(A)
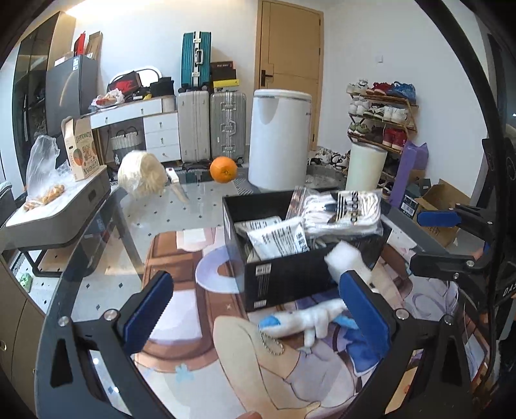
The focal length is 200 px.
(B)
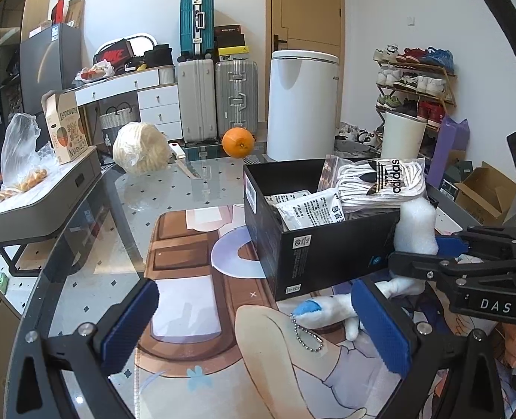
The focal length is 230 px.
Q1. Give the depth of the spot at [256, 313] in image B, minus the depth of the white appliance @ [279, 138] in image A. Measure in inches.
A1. -8.6

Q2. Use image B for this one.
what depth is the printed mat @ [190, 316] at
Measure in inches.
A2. 6.6

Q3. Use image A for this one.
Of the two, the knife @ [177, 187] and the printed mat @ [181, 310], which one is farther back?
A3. knife

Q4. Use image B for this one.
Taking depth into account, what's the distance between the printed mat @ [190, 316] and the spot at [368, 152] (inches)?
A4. 21.9

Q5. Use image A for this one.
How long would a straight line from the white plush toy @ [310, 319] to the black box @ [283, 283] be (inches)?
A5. 1.7

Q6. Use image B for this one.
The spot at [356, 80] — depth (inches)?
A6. 81.5

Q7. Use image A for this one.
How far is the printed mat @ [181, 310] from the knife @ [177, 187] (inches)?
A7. 13.0

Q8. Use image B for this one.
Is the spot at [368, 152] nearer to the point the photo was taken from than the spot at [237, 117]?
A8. Yes.

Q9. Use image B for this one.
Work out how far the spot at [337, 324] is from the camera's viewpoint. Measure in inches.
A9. 6.3

